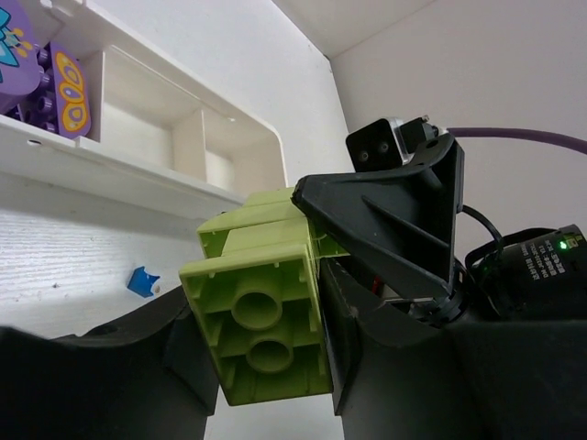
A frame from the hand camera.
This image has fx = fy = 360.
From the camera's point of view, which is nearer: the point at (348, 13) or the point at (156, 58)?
point at (156, 58)

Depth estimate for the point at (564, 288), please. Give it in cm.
20.1

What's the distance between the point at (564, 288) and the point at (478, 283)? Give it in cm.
4.6

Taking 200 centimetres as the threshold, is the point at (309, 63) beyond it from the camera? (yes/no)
no

